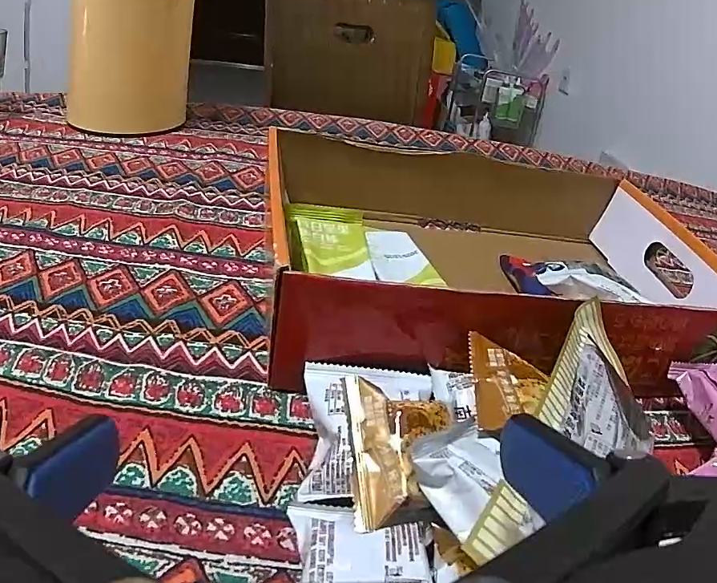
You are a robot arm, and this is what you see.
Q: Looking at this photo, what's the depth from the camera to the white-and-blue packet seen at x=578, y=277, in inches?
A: 14.5 inches
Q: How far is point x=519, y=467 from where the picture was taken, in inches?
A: 5.1 inches
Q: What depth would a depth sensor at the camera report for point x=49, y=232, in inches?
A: 15.2 inches
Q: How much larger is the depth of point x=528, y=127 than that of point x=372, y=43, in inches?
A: 36.7 inches
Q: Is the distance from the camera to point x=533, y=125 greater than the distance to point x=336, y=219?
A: Yes
